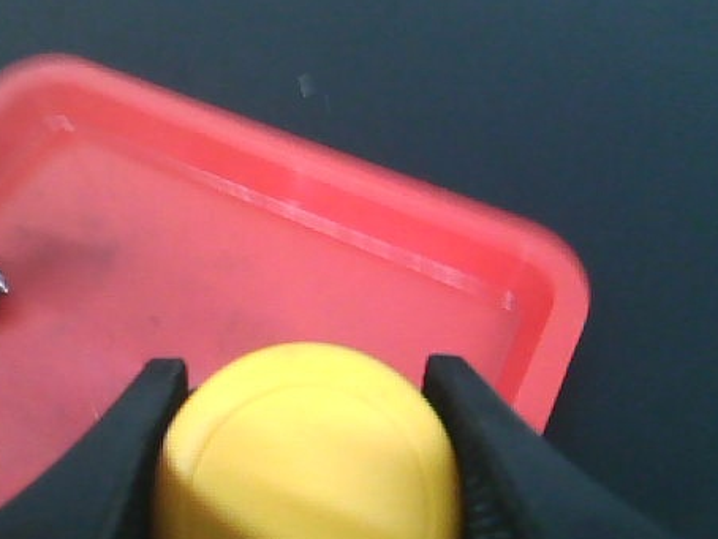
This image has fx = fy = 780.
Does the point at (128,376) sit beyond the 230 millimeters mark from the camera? yes
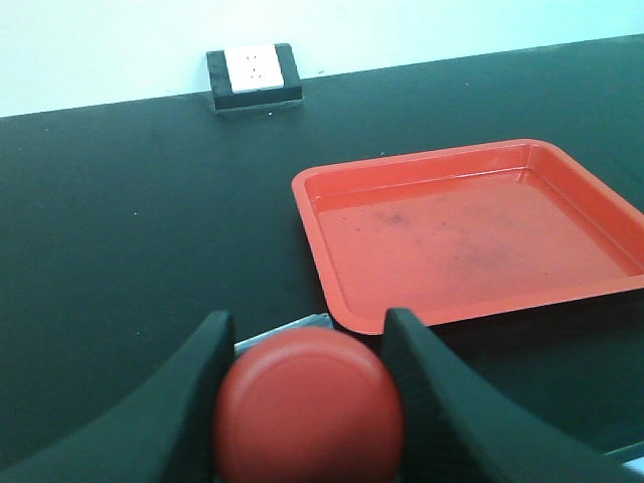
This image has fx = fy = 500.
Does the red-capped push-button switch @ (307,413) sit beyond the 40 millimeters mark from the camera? yes
